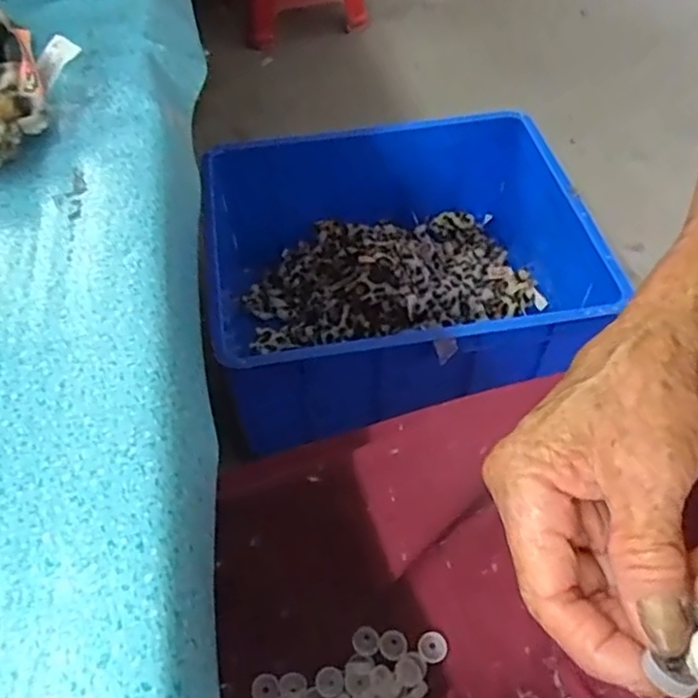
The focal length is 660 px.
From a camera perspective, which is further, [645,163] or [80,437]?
[645,163]

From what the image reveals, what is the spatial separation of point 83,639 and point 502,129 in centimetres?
117.9

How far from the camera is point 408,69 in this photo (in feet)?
6.249

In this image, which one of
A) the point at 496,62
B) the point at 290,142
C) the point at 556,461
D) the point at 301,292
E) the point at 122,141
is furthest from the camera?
the point at 496,62

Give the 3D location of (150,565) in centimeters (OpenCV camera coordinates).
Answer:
(-6.9, 7.6, 23.2)

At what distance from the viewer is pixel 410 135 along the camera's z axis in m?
1.180

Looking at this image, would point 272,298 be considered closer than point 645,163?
Yes

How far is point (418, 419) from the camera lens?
1.432 ft

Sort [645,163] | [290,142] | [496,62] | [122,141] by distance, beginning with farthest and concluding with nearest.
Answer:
[496,62] → [645,163] → [290,142] → [122,141]

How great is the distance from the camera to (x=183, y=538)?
0.246 metres

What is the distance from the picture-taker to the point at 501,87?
1823 mm

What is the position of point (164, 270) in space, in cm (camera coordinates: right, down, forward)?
(-9.0, -3.8, 32.4)

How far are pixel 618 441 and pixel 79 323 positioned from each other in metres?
0.227

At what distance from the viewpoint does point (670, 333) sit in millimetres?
230

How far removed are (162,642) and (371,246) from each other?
100.5cm

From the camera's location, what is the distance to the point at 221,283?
4.161 feet

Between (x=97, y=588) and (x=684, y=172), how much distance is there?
1.765 m

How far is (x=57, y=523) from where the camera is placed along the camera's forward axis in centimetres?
24.1

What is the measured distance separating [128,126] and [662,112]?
1.739 m

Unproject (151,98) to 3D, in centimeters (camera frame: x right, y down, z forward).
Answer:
(-12.1, -15.4, 40.9)

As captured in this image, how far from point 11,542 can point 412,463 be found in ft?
0.767

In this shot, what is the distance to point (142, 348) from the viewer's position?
0.289 meters

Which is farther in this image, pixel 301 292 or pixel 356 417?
pixel 301 292
